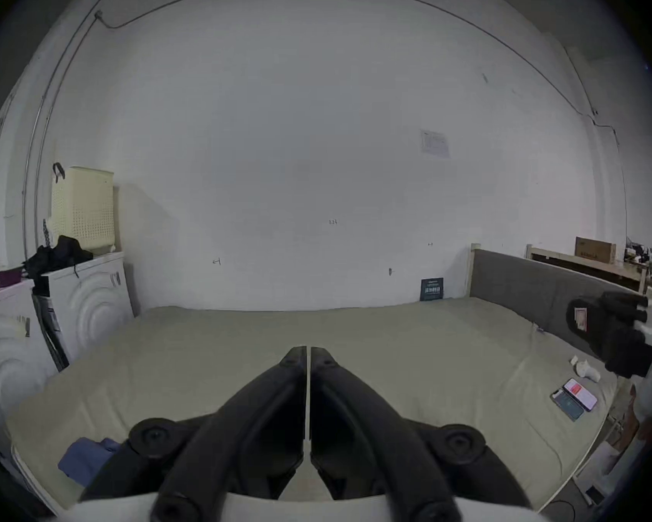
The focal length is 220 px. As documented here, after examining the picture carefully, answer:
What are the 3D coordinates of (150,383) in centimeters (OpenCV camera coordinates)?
(-52.9, 38.4, 45.2)

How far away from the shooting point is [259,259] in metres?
1.14

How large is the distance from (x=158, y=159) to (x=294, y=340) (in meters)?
1.27

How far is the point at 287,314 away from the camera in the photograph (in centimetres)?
109.4

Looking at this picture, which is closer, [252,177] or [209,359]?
[209,359]

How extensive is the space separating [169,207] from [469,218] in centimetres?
189.2

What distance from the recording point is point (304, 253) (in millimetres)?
1163

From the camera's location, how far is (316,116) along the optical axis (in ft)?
3.40

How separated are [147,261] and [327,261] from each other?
1110mm

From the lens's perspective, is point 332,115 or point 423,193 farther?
point 423,193

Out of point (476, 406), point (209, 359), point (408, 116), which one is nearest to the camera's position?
point (476, 406)

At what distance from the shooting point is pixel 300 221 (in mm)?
1132

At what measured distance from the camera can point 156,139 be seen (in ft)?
3.00

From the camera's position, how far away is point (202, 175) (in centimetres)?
101.1

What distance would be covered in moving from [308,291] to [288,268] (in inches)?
6.73

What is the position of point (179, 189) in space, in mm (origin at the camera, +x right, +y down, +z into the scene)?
(-820, -405, 1004)

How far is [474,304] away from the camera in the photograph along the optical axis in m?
1.08

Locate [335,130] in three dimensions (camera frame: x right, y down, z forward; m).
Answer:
(0.065, -0.718, 1.066)

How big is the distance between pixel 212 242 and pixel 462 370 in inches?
50.35

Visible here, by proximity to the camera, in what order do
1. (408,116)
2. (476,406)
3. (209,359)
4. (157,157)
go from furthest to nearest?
(408,116)
(157,157)
(209,359)
(476,406)

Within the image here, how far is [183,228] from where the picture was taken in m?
1.05

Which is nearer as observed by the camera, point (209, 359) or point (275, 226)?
point (209, 359)

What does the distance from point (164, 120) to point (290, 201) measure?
0.98 metres
